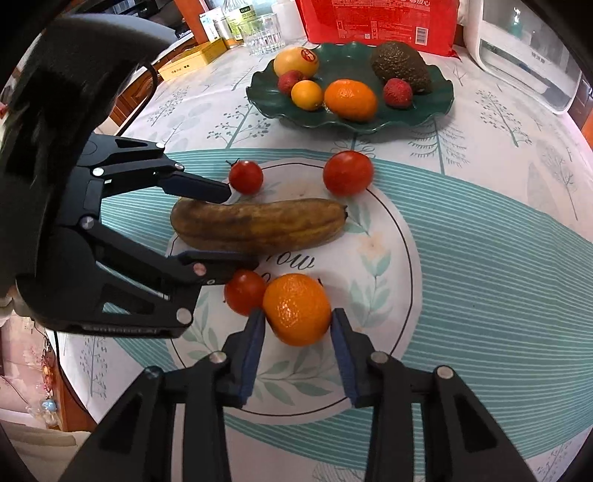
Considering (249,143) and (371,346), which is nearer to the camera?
(371,346)

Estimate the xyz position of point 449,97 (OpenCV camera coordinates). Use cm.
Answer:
(15.6, -16.2, 15.0)

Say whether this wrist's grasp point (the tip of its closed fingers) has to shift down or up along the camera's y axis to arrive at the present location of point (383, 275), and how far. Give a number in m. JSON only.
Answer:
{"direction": "up", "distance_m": 0.024}

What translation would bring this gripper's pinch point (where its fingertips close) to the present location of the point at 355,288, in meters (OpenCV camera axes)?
(0.035, -0.016, 0.009)

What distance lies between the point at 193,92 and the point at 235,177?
314 mm

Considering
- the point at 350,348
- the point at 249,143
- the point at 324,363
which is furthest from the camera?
the point at 249,143

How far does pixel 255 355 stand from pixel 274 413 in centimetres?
6.7

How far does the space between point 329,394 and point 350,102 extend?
0.699 ft

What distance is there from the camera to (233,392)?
0.064 metres

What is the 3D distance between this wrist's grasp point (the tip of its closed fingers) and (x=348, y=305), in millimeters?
32

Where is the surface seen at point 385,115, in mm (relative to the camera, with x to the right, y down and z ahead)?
(85, -134, 176)

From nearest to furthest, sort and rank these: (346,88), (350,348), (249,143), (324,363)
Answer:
(350,348)
(324,363)
(346,88)
(249,143)

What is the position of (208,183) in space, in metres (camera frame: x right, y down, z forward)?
(-0.065, -0.052, 0.150)

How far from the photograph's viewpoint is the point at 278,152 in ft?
0.631

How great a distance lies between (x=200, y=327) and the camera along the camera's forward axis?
15.1 centimetres

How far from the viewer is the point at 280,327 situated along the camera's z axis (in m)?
0.110

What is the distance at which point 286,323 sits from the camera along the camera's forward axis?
4.26 inches

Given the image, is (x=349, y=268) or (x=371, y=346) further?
(x=349, y=268)

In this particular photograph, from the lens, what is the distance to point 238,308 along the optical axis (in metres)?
0.132

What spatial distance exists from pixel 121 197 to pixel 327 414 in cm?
34.5

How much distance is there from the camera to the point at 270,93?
8.36 inches

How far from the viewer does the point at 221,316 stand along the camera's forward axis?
0.495 ft

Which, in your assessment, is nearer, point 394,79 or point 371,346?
point 371,346

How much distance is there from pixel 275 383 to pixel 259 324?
0.175ft

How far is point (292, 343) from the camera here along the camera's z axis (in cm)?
11.2

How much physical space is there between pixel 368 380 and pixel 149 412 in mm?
73

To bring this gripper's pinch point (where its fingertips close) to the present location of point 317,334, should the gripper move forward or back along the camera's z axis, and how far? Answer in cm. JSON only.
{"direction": "back", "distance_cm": 1.8}
